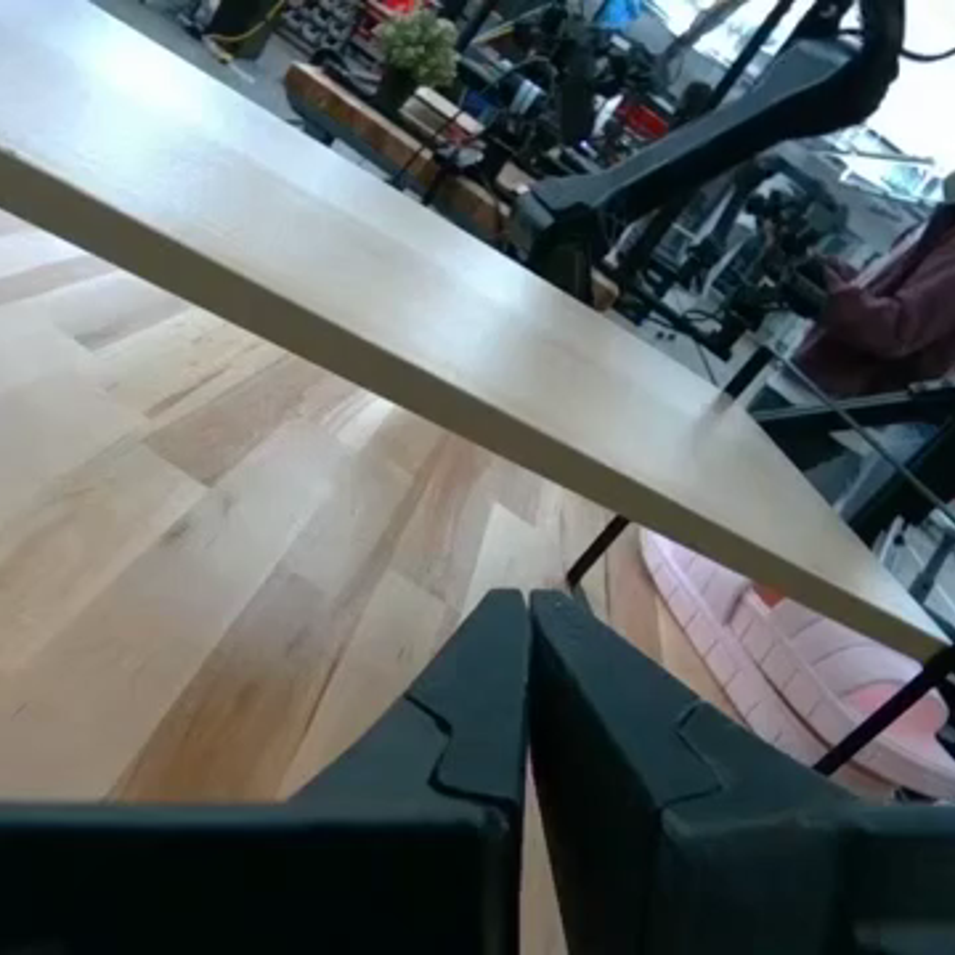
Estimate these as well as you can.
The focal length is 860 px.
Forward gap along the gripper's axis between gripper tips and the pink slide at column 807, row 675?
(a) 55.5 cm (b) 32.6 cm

b

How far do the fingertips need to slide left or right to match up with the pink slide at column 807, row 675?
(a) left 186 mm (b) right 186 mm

b

